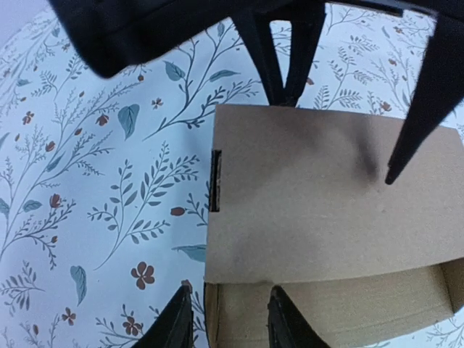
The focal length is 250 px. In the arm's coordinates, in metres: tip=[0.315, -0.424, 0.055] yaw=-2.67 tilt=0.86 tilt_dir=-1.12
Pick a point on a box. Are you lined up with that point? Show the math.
Box: at (334, 250)
Spot straight below the gripper: (230, 291)
Offset right in the picture ~ 0.038 m
Offset up in the picture ~ 0.017 m
Picture right, in the arm's axes = (cos(yaw), sin(yaw)) = (cos(-2.67), sin(-2.67)) = (-0.891, -0.454)
Picture up, in the arm's axes = (-sin(yaw), cos(yaw)) = (0.454, -0.891)
Move = offset right * picture right + offset up * picture up = 0.038 * (-0.891, -0.454) + 0.017 * (0.454, -0.891) = (-0.026, -0.032) m
Goal = tip + move = (0.315, -0.424) + (-0.026, -0.032) = (0.289, -0.456) m
Length of the move = sqrt((-0.026)**2 + (-0.032)**2) = 0.041 m
Lined up (within 0.02 m)? 0.041 >= 0.02, so no
